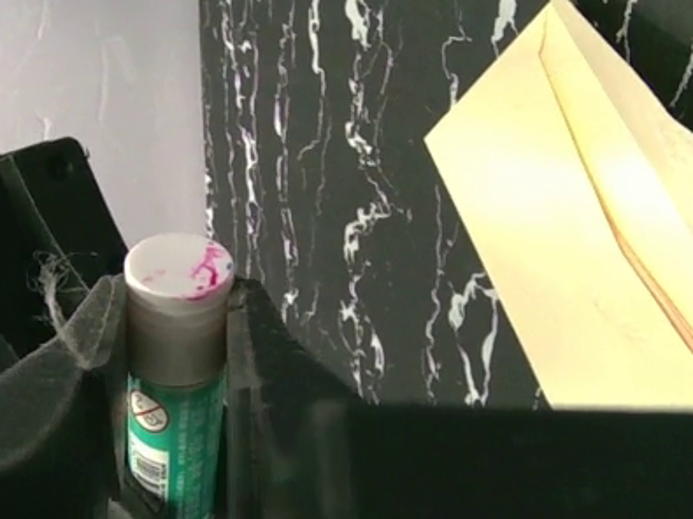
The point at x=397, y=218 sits 47.7 cm from the camera.
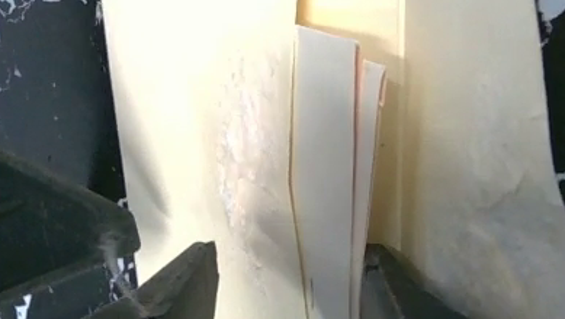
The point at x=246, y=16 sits 16.4 cm from the camera.
